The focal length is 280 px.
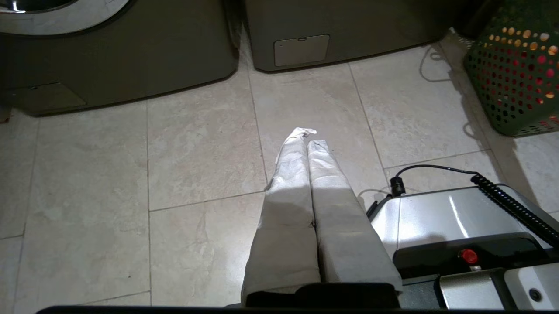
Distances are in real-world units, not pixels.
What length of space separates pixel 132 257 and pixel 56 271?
20.5 cm

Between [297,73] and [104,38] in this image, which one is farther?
[297,73]

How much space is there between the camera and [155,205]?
826mm

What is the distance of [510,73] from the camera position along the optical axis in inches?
30.26

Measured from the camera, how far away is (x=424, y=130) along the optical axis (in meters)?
0.886

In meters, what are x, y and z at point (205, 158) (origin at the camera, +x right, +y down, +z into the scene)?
(-0.225, -0.006, 0.873)

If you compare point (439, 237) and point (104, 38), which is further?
point (104, 38)

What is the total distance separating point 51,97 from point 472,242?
1.125m

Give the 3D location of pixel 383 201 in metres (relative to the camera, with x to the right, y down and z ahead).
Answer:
(0.205, 0.081, 0.556)

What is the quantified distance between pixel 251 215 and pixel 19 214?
0.674 metres

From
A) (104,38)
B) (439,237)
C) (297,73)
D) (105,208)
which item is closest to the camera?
(439,237)

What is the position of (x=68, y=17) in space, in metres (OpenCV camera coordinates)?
(-0.453, -0.307, 0.611)

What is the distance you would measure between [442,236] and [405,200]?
9.0 cm

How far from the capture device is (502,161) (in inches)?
33.19

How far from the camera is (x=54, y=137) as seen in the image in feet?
2.977

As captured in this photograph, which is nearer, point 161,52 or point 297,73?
point 161,52

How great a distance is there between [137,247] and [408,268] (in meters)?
0.685

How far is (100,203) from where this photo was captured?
831mm

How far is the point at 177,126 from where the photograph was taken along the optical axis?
0.912m

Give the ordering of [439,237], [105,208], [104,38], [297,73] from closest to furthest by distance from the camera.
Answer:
[439,237] → [104,38] → [105,208] → [297,73]

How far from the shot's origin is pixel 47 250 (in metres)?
0.785

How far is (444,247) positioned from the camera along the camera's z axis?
20.47 inches

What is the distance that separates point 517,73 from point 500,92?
0.074 m
